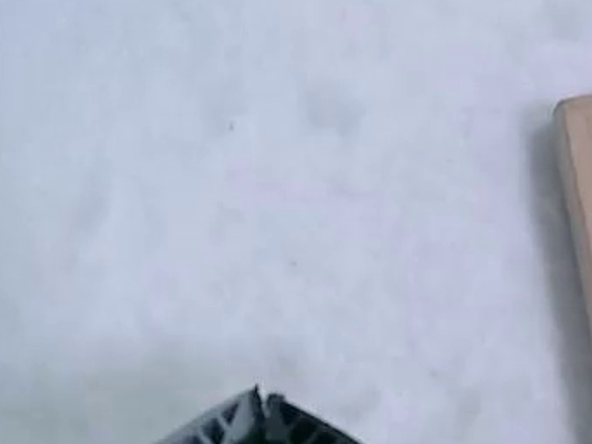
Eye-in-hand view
- Report the depth value at point [500, 19]. Answer in centimeters. Digits only.
= 16.2
- what depth is point [506, 299] at
Answer in centimeters. Digits only.
= 14.7
- Guess how far point [322, 202] is from the lens. Answer in centimeters. Digits only.
= 15.6
- Find the depth of point [316, 217]. Answer in centimeters. Digits only.
= 15.5
- Estimate depth: point [224, 217]. Answer in centimeters. Digits only.
= 15.7
- Tell me how far into the scene point [183, 186] sits, measured from the camera. Answer in centimeters. Digits only.
= 16.0
